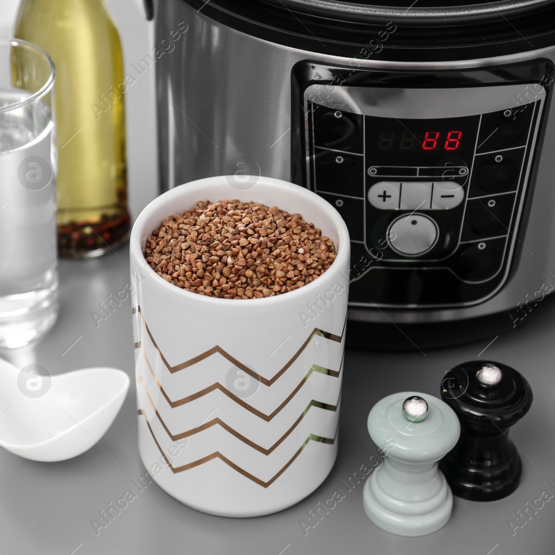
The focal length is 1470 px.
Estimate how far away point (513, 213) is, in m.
0.671
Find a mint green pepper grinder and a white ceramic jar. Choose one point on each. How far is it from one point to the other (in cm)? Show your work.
Mint green pepper grinder: pixel (411, 463), depth ≈ 62.7 cm
White ceramic jar: pixel (240, 369), depth ≈ 60.6 cm
Difference in the image plane ≈ 8.6 cm
Depth difference = 62.7 − 60.6 = 2.1 cm
Straight-line distance = √(difference in the image plane² + depth difference²) = √(8.6² + 2.1²) = 8.9 cm
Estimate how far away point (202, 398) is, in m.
0.618
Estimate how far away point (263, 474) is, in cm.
64.1
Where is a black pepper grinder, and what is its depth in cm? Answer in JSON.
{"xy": [484, 428], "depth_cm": 64.3}
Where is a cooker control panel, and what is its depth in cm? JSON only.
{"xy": [424, 186], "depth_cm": 65.4}
